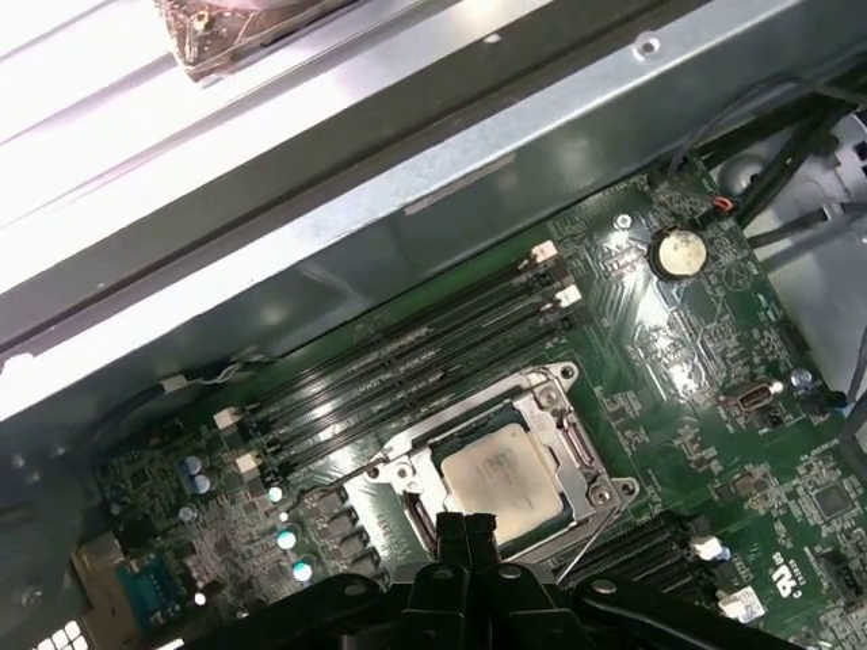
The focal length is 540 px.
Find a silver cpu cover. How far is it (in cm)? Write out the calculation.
Position in the image: (510, 454)
Endpoints: (461, 400), (544, 559)
Size in pixels = sqrt((544 - 461)^2 + (559 - 400)^2) = 179 px
True size ≈ 7.6 cm
Distance = focal length * true size / size in pixels = 540 * 7.6 / 179 = 22.9 cm
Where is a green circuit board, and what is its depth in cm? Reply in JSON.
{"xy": [669, 352], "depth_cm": 23.1}
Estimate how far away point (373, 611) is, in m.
0.104
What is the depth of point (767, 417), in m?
0.220
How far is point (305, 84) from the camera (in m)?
0.268
